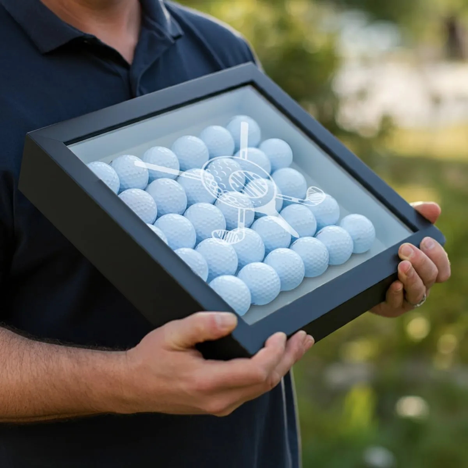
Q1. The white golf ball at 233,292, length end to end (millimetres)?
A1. It's about 43 mm long.

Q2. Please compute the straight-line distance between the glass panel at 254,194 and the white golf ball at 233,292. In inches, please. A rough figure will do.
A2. That's roughly 6 in.

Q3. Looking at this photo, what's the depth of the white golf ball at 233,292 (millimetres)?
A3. The camera is 905 mm from the white golf ball at 233,292.

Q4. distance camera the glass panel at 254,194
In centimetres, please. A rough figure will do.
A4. Close to 102 cm.

